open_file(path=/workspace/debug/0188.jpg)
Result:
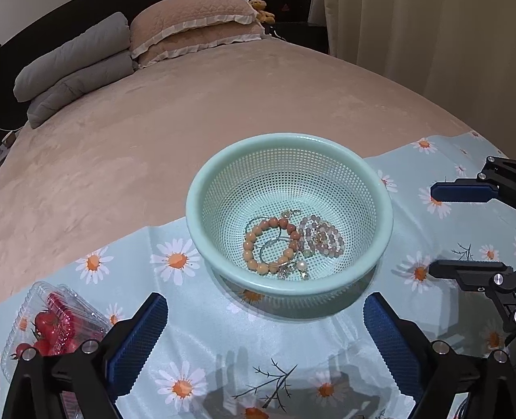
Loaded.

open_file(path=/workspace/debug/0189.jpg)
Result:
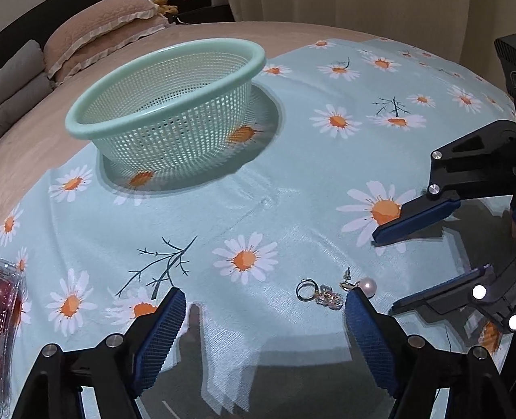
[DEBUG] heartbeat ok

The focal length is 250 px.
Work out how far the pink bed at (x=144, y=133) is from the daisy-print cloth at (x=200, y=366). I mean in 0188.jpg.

475 mm

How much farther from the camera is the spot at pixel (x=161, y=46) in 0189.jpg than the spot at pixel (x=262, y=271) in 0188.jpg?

351 mm

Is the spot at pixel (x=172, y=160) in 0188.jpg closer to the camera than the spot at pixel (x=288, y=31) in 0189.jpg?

Yes

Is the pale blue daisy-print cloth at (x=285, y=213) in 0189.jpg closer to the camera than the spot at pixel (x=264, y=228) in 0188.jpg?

Yes

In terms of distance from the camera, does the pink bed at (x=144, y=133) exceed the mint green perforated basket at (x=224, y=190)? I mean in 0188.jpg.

Yes

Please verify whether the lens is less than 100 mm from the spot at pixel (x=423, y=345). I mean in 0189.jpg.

Yes

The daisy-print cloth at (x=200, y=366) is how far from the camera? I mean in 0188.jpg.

202 mm

